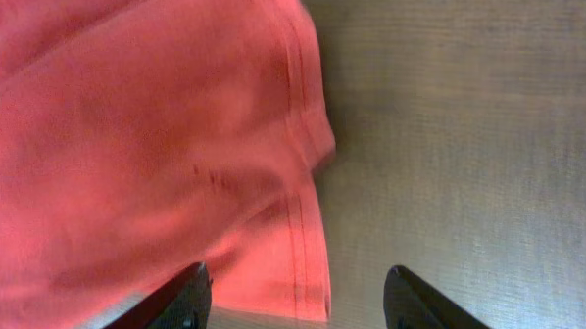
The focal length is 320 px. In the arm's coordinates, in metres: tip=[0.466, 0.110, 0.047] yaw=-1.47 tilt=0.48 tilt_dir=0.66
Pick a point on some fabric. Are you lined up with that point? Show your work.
Fabric: pixel (159, 135)
Where the gripper would land: (328, 237)
Gap right in the image ≈ -0.089 m
Gap up in the image ≈ 0.047 m
Image right, in the arm's axes = (cos(yaw), sin(yaw)) = (cos(-1.47), sin(-1.47)) = (0.101, -0.995)
Image up, in the arm's axes = (-sin(yaw), cos(yaw)) = (0.995, 0.101)
Move = gap right × image right + gap up × image up = -0.089 × (0.101, -0.995) + 0.047 × (0.995, 0.101) = (0.038, 0.093) m
New position = tip + move = (0.466, 0.110) + (0.038, 0.093) = (0.504, 0.203) m
Length of the move = √(0.038² + 0.093²) = 0.100 m
Lined up (within 0.02 m)? 0.100 ≥ 0.02, so no
